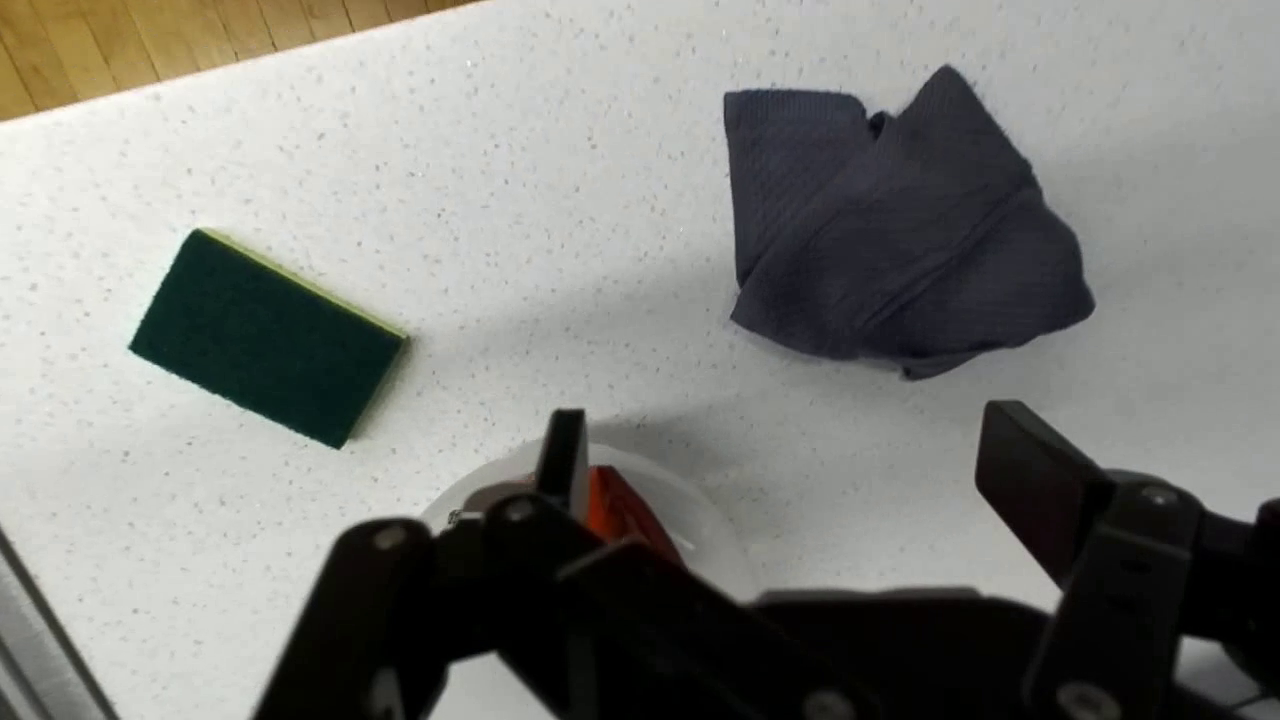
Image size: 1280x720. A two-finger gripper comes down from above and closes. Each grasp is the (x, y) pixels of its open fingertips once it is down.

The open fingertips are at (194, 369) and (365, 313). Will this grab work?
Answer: No

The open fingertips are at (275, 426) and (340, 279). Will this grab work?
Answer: Yes

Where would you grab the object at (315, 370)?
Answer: [[236, 411], [318, 265]]

